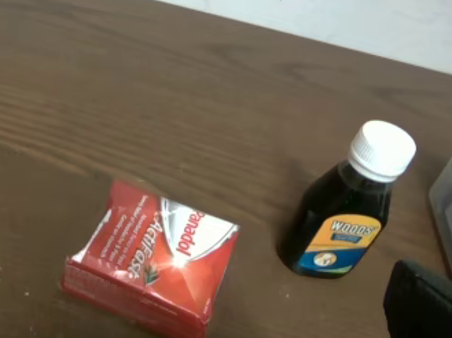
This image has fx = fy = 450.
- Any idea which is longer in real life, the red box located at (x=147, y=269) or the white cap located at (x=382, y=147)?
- The red box
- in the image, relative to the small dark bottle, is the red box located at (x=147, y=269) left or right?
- Left
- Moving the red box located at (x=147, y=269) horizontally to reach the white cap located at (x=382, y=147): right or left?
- Right
